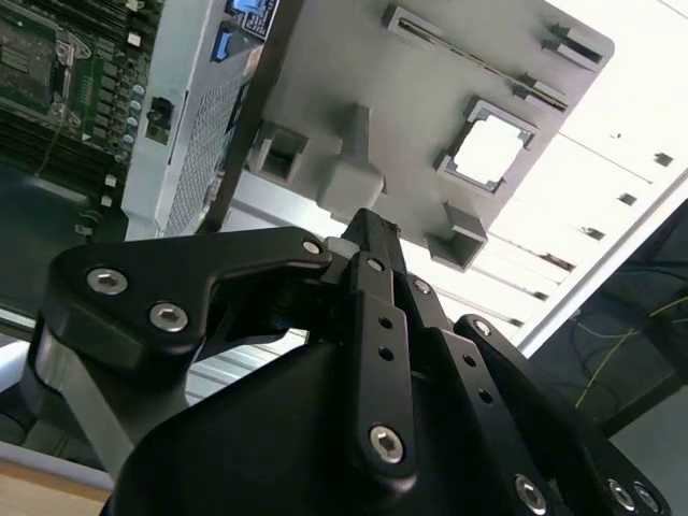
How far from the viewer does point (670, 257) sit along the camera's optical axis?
1291 mm

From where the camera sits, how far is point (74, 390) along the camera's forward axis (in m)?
0.070

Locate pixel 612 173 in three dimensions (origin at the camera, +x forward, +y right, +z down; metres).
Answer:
(0.360, 0.230, -0.070)

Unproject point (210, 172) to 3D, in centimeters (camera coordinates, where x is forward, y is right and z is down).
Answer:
(30.6, -9.5, -6.0)

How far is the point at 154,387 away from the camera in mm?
69

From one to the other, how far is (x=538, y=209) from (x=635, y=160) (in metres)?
0.085

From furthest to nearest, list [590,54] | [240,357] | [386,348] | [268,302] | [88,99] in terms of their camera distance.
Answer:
1. [240,357]
2. [88,99]
3. [590,54]
4. [268,302]
5. [386,348]

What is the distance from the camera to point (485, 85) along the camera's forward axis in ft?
1.051

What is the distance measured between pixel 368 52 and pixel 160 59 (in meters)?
0.185

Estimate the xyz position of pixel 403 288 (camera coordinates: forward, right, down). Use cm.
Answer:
(12.2, 1.7, 0.9)

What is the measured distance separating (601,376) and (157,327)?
1.909 meters

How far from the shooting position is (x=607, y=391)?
1.658 meters

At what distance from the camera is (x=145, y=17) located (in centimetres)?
28.7

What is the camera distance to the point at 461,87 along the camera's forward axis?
1.056 feet

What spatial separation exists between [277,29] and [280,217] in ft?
0.517

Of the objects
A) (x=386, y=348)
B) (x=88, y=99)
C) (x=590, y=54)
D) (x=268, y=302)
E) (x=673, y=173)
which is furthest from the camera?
(x=673, y=173)

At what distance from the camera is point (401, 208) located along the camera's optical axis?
0.377 meters

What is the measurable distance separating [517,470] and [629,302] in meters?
1.635

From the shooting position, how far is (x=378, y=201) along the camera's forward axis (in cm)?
37.4

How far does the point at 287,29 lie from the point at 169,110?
0.160m

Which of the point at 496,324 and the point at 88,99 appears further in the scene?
the point at 496,324

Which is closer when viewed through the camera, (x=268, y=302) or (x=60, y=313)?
(x=60, y=313)

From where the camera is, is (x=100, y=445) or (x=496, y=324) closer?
(x=100, y=445)
